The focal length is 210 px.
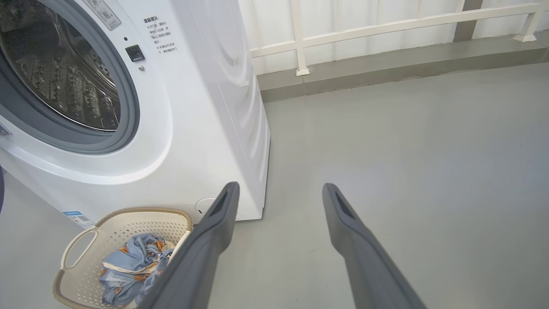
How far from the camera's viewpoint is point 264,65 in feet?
4.05

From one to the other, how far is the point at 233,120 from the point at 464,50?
1237 millimetres

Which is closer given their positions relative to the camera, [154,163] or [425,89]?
[154,163]

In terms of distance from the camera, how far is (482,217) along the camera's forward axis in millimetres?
488

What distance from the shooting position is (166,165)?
1.539 ft

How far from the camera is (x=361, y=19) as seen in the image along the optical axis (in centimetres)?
103.5

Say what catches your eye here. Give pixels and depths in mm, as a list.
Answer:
- basket [128,214]: 561 mm
- white railing [386,29]: 1030 mm

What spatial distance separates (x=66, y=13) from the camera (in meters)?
0.30

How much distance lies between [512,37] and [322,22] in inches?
37.91

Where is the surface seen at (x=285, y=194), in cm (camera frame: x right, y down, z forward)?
(3.4, 12.9, 67.7)

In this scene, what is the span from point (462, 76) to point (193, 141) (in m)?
1.21

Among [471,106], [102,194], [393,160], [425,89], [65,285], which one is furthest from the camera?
[425,89]

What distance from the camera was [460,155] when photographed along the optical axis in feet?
2.10

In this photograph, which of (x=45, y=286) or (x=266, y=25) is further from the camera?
(x=266, y=25)

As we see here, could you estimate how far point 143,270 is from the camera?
0.50 meters

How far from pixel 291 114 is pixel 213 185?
629mm

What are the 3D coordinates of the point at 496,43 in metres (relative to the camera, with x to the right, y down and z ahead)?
(1.088, -0.539, 0.997)

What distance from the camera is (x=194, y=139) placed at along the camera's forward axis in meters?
0.43
